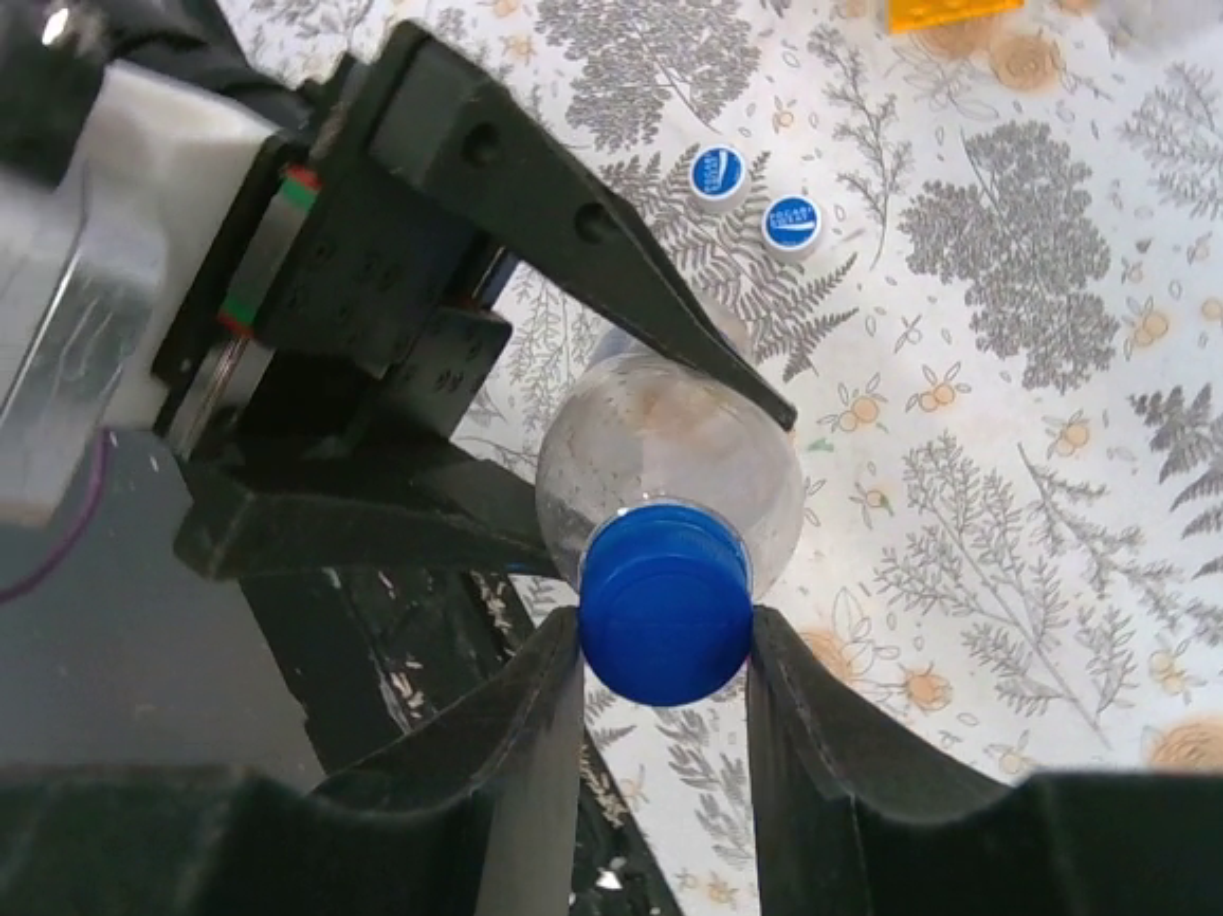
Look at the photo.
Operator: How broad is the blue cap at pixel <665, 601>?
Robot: 1.1 in
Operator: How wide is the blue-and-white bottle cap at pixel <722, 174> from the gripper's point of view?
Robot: 1.2 in
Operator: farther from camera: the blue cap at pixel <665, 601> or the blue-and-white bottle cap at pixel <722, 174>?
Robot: The blue-and-white bottle cap
